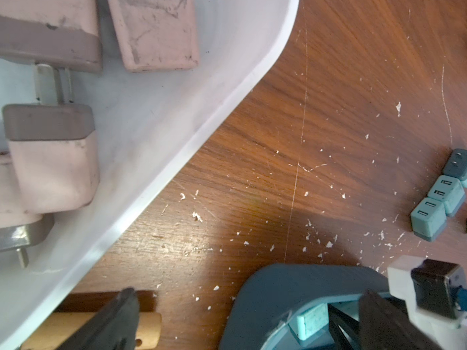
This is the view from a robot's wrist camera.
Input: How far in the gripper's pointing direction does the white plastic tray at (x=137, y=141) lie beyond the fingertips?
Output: 7.0 cm
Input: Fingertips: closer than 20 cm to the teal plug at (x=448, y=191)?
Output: no
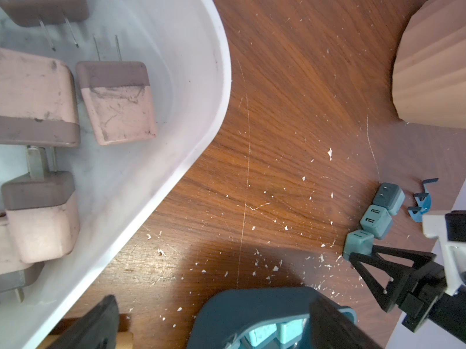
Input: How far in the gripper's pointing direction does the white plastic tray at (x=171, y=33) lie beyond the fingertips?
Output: 10.2 cm
